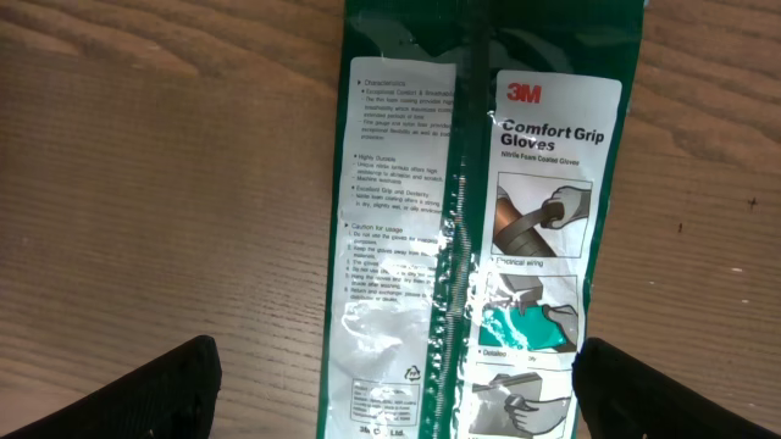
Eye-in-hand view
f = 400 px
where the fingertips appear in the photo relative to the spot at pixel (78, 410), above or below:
Above.
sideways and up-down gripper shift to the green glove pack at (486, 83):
4.3 cm to the right / 4.9 cm up.
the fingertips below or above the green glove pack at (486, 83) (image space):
Below.
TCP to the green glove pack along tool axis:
11.8 cm.
